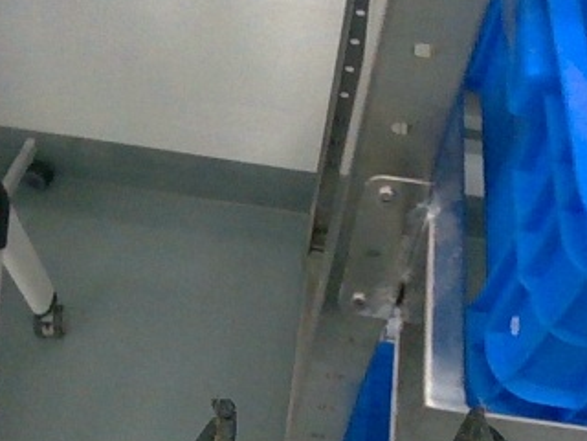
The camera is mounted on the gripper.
distance from the spot at pixel 397,8 to the spot at pixel 340,8 (cm) = 87.7
the spot at pixel 397,8 range from camera (cm) = 36.4
the spot at pixel 558,434 z-depth (cm) = 36.7
range to the spot at pixel 556,83 (cm) = 33.3
Distance (the spot at pixel 483,243, the spot at pixel 556,83) (cm) = 13.9
z offset the spot at pixel 340,8 from the spot at pixel 387,236 (cm) = 74.3
